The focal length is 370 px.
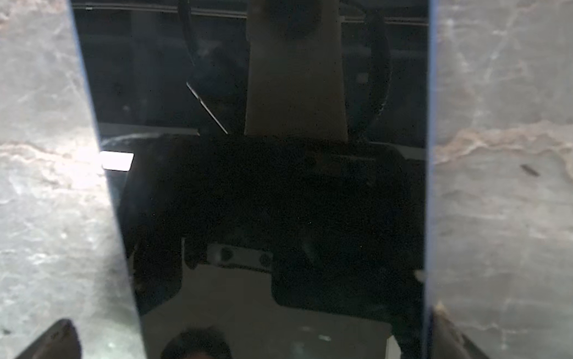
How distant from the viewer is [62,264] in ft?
0.330

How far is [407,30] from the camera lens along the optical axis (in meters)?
0.073

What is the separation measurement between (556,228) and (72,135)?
118mm

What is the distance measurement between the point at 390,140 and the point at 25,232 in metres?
0.096

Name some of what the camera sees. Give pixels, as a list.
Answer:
- phone (250,69)

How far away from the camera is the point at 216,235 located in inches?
3.46

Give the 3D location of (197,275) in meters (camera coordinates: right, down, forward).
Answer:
(-0.022, 0.021, 0.092)

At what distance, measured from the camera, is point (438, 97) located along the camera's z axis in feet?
0.280

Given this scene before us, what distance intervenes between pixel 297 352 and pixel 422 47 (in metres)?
0.072

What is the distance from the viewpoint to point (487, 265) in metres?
0.101

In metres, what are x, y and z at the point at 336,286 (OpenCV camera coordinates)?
(0.011, 0.022, 0.091)

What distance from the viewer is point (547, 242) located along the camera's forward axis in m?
0.099

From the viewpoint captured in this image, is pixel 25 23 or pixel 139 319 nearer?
pixel 25 23

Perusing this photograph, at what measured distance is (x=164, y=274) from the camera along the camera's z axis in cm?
9.4

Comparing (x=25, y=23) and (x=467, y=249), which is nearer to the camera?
(x=25, y=23)

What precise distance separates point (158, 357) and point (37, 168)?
0.057 meters

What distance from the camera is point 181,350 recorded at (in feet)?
0.333
